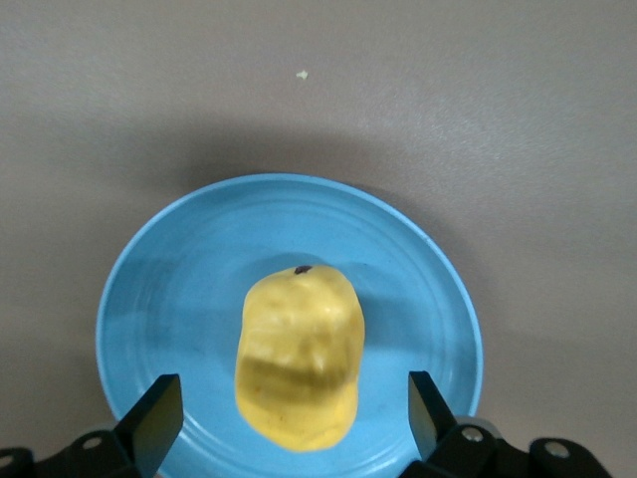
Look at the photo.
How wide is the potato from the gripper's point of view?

5.6 cm

